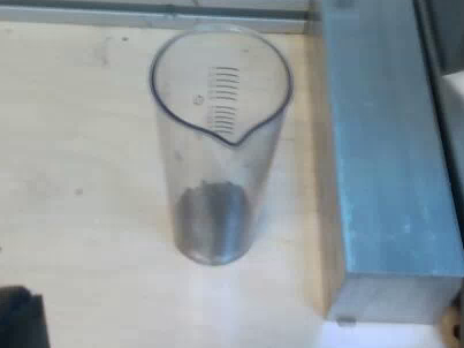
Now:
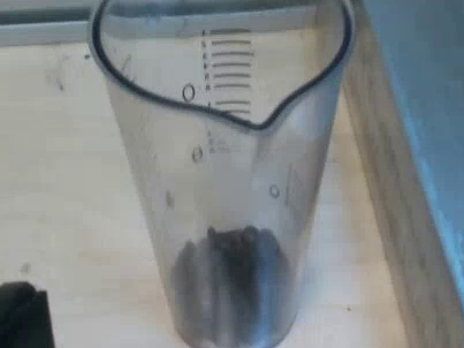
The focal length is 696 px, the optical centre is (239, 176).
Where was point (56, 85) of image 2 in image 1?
[102, 60]
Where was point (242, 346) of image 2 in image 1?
[217, 257]
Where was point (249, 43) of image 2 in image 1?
[238, 78]
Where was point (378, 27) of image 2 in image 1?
[330, 55]
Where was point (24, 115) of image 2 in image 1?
[78, 81]
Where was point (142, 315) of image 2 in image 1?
[153, 230]
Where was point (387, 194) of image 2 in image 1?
[321, 169]
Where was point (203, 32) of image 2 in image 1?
[211, 67]
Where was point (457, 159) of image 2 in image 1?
[361, 156]
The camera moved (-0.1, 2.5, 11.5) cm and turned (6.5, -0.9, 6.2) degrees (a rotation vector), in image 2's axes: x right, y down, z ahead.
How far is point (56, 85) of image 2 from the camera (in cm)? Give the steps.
In image 1: (102, 60)
Lens distortion: small
Corrected for the turn = (102, 60) rotated by (-6.5, 0.9, -6.2) degrees = (107, 155)
Parallax in y = 155 - 85 = 70 px
Pixels from centre = 155 - 176 = -21 px
Depth = (focal length · move down - pixels from centre · move ahead) / parallax = (696 · 2.5 - (-21) · 11.5) / 70 = (1740 - (-241.5)) / 70 = 1981.5 / 70 = 28.3 cm
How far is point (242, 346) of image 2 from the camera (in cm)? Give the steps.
In image 1: (217, 257)
Lens distortion: small
Corrected for the turn = (217, 257) rotated by (-6.5, 0.9, -6.2) degrees = (241, 340)
Parallax in y = 340 - 346 = -6 px, too small to triangulate
Depth by eye ≈ 20.9 cm
